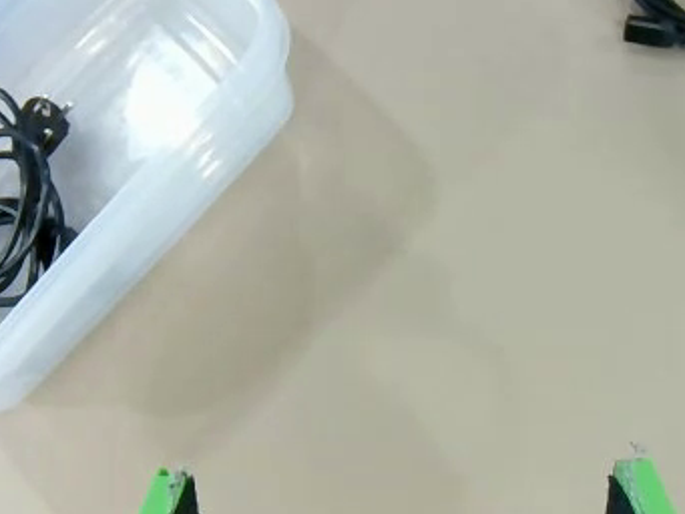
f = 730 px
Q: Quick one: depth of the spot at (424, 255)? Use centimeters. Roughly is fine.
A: approximately 43cm
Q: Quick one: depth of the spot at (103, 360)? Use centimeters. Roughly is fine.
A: approximately 46cm
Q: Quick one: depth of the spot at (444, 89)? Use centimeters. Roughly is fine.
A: approximately 45cm
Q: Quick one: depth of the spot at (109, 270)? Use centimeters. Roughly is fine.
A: approximately 40cm
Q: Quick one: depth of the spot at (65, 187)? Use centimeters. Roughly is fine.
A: approximately 48cm
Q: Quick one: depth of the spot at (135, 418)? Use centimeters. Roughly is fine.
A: approximately 45cm
